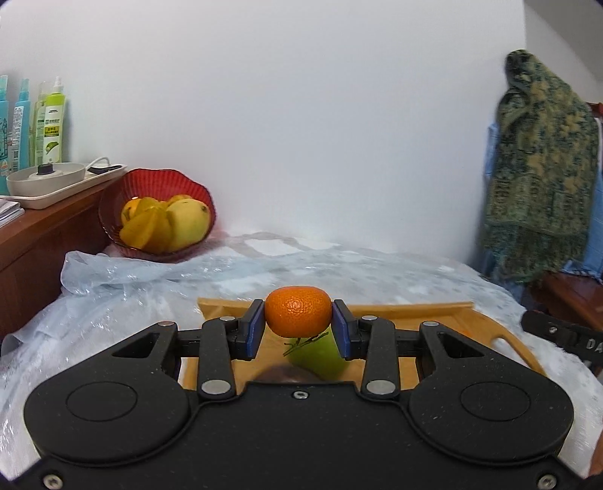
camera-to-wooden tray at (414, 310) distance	340 mm.
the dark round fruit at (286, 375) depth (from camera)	181 mm.
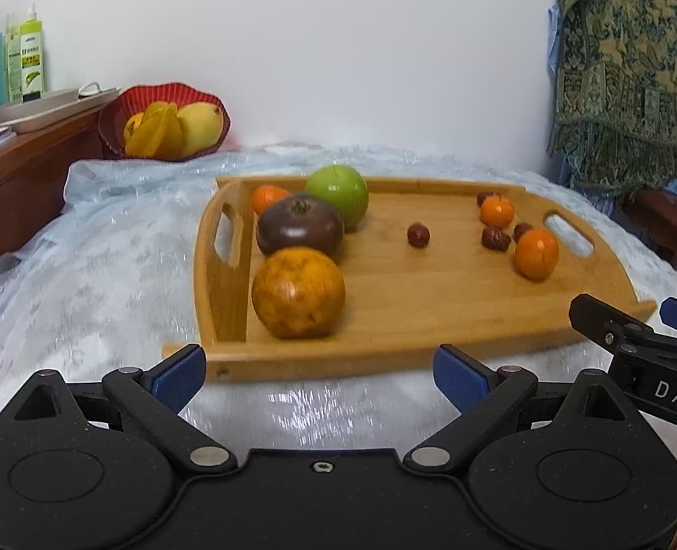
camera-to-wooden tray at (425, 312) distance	257 mm.
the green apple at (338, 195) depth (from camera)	309 mm.
